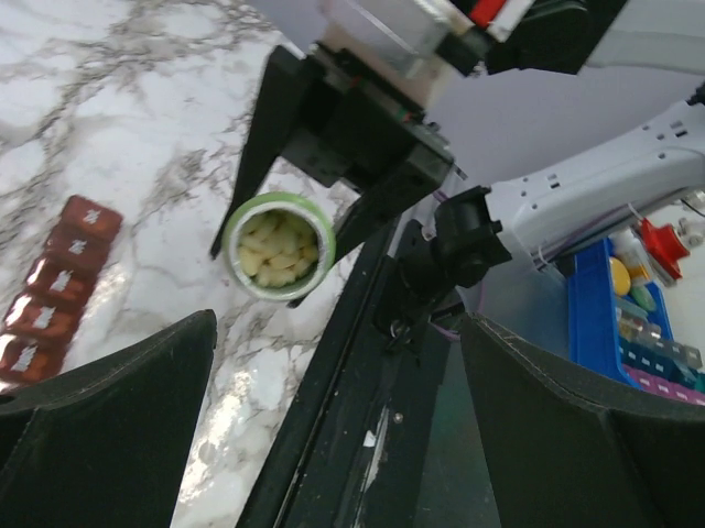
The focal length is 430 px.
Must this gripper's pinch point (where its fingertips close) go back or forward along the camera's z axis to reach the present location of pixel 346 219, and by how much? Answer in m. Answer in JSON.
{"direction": "forward", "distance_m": 0.094}

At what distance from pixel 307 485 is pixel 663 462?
0.356 meters

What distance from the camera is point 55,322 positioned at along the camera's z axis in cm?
28.3

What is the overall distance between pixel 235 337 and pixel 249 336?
0.014 metres

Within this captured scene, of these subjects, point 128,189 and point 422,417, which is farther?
point 422,417

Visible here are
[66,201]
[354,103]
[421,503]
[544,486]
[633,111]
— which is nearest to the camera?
[544,486]

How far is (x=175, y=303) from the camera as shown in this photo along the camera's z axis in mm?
362

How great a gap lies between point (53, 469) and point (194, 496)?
279mm

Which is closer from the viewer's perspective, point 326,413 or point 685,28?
point 685,28

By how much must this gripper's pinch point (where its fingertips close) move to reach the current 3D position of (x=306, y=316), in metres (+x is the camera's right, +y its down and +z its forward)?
(-0.043, 0.029, 0.289)

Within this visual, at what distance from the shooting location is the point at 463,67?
5.95 inches

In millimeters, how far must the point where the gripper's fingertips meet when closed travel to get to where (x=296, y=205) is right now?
54

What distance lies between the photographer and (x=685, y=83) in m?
0.569

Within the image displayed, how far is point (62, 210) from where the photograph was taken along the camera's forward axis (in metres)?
0.339

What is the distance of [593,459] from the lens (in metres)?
0.068

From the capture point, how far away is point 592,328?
71.3cm

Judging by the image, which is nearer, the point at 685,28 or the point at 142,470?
the point at 142,470

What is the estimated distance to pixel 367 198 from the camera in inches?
8.86

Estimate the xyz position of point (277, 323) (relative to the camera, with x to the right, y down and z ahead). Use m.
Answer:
(-0.075, 0.052, 0.413)

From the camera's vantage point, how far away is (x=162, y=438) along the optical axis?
0.109 meters

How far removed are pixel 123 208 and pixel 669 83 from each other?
2.237 ft

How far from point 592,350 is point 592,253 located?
23.3 centimetres

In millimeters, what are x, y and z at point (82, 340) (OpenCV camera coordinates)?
(-197, 51, 308)

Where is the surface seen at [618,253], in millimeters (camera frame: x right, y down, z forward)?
(511, -30, 831)

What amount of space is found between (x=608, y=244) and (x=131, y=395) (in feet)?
2.994

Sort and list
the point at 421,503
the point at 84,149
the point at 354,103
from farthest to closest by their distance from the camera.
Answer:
the point at 421,503
the point at 84,149
the point at 354,103

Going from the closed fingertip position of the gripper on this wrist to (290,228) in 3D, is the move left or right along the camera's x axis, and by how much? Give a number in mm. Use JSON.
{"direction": "left", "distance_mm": 22}
